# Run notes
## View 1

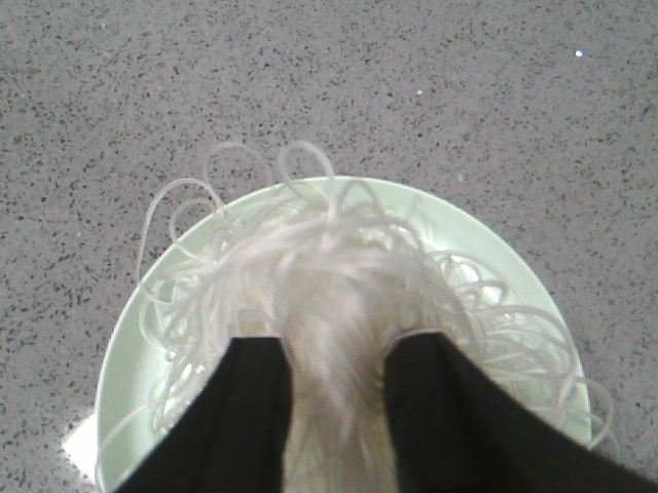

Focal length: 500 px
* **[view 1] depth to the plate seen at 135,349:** 20 cm
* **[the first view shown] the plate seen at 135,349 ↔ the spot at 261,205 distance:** 8 cm
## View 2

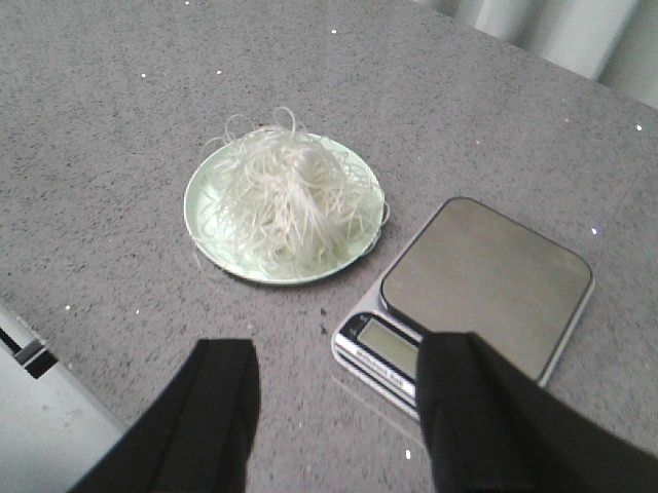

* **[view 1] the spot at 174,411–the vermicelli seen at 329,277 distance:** 10 cm
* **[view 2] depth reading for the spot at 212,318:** 42 cm
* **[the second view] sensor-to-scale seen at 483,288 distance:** 41 cm
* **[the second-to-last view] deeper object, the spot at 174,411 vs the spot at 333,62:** the spot at 333,62
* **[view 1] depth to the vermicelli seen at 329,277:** 13 cm
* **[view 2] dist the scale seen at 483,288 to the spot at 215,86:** 38 cm
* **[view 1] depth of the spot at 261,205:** 22 cm
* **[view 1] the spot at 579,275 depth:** 24 cm
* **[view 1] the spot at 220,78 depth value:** 29 cm
